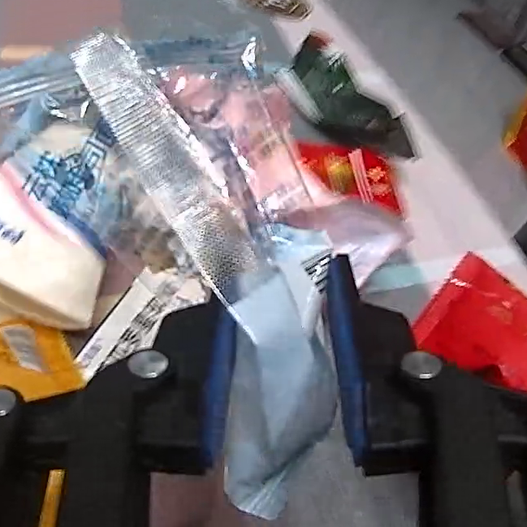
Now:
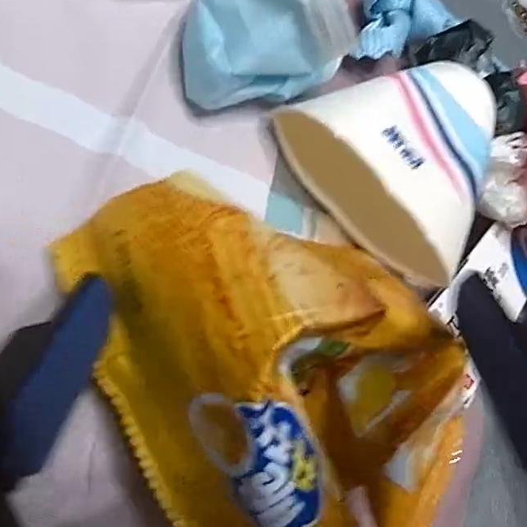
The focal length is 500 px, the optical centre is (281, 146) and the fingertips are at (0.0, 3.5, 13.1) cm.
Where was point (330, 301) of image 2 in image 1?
out of view
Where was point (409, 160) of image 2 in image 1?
[10, 238]
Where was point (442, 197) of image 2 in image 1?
[47, 256]
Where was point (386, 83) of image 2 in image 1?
out of view
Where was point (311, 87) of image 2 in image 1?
out of view
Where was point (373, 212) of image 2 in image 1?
out of view
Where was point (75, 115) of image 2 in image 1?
out of view
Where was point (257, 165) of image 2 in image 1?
out of view
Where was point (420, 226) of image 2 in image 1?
[22, 291]
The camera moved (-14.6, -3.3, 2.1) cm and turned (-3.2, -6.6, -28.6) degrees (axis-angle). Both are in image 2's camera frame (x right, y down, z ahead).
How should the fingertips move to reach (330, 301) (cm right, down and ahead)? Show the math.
In image 1: out of view, so can't triangulate
Depth ≈ 9.8 cm
Right of the camera ≈ 1.0 cm
Down from the camera ≈ 3.2 cm
Offset = (right, down, depth) - fingertips = (1.0, 3.2, 9.8) - (0.0, 3.5, 13.1) = (1.0, -0.3, -3.3) cm
Is that point where the fingertips would close? maybe
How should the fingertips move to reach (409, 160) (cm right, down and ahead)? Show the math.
In image 1: (10, 238)
Lens distortion: too large to triangulate
Depth ≈ 18.6 cm
Right of the camera = (x - centre x) · depth / focal length = (409 - 281) · 18.6 / 500 = 4.8 cm
Down from the camera = (y - centre y) · depth / focal length = (160 - 146) · 18.6 / 500 = 0.5 cm
Offset = (right, down, depth) - fingertips = (4.8, 0.5, 18.6) - (0.0, 3.5, 13.1) = (4.8, -3.0, 5.5) cm
Is that point where the fingertips would close? no
